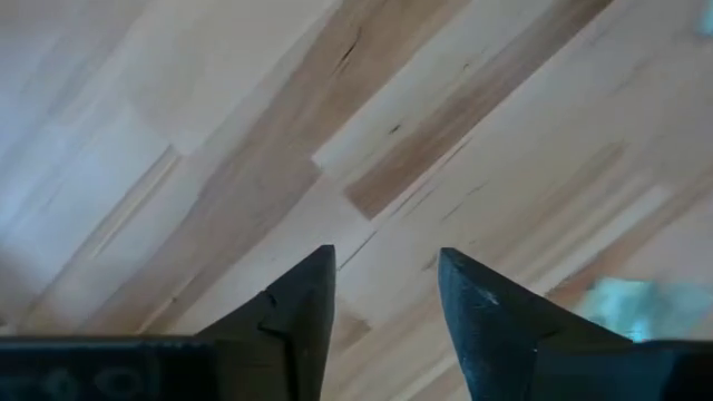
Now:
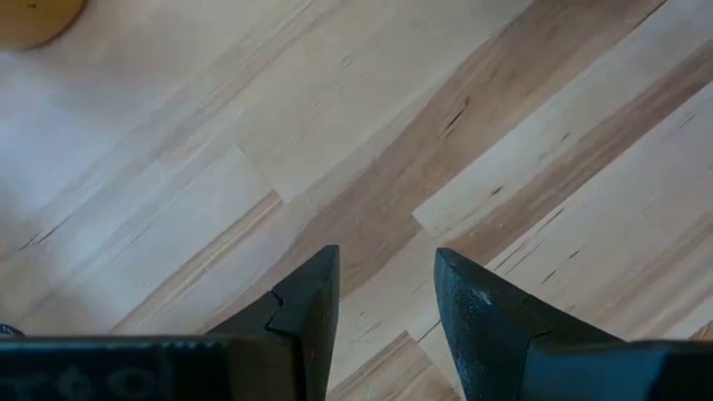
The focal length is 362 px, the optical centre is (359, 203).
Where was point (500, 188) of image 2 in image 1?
[399, 126]
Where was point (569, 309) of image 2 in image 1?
[471, 242]
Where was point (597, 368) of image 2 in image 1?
on the gripper
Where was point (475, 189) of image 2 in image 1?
[373, 129]
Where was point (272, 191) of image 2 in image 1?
[170, 145]
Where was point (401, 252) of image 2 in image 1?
[304, 197]
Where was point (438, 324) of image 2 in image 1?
[345, 264]
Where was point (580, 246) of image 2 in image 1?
[483, 181]
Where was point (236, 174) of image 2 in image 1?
[133, 129]
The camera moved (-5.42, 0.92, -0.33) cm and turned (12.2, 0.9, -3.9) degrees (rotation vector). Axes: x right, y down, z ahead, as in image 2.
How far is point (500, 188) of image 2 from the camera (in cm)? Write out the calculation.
In image 1: (399, 126)
Lens distortion: small
With the camera's turn undone = (399, 126) rotated by (-12.2, -0.9, 3.9) degrees = (395, 207)
Parallax in x = 395 - 500 = -105 px
Pixels from centre = 395 - 359 = 36 px
Depth = (focal length * move right - pixels from centre * move ahead) / parallax = (362 * (-5.42) - 36 * (-0.33)) / (-105) = (-1962.04 - (-11.88)) / (-105) = -1950.16 / (-105) = 18.6 cm
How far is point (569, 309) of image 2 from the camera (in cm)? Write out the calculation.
In image 1: (471, 242)
Lens distortion: small
With the camera's turn undone = (471, 242) rotated by (-12.2, -0.9, 3.9) degrees = (464, 330)
Parallax in x = 464 - 569 = -105 px
Pixels from centre = 464 - 359 = 105 px
Depth = (focal length * move right - pixels from centre * move ahead) / parallax = (362 * (-5.42) - 105 * (-0.33)) / (-105) = (-1962.04 - (-34.65)) / (-105) = -1927.39 / (-105) = 18.4 cm
